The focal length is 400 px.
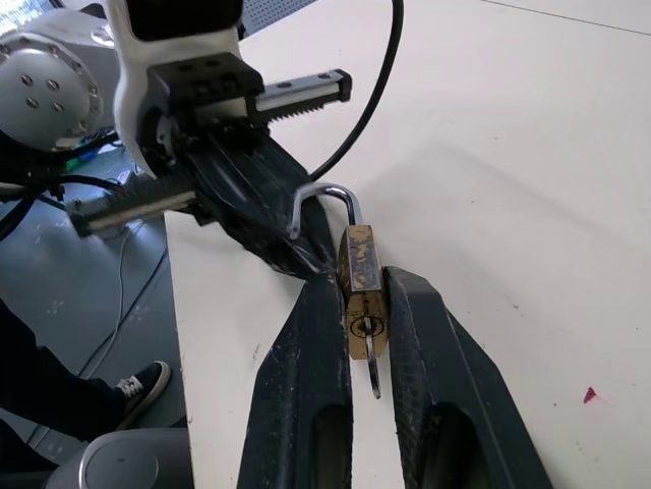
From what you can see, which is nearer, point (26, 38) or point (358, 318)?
point (358, 318)

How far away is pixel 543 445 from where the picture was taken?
0.488ft

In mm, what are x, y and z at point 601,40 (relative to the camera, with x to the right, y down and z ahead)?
(216, -157, 304)

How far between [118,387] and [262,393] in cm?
116.0

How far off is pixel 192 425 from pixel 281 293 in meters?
0.082

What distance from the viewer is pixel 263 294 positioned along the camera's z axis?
23.9cm

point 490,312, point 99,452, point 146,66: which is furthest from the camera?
point 99,452

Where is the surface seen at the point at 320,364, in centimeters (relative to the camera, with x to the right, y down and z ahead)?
(0.0, 1.9, 6.5)

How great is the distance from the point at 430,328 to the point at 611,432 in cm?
12.6

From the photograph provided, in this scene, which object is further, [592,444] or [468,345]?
[592,444]

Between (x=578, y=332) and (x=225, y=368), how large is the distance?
17.1 centimetres

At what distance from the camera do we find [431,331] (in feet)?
0.232

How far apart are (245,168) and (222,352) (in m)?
0.123

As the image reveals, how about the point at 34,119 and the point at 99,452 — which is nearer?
the point at 34,119

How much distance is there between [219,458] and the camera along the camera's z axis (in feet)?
0.603

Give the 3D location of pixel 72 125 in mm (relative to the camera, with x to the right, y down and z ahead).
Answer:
(-131, -63, 210)

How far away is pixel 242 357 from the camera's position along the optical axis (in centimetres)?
21.7

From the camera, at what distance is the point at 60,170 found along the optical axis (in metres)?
0.237

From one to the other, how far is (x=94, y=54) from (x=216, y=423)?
0.188 meters

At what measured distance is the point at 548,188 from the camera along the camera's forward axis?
8.92 inches

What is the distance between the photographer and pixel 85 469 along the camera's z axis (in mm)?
309

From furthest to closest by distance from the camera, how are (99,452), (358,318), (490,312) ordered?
(99,452) > (490,312) > (358,318)

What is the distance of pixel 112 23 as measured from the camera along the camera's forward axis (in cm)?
13.1
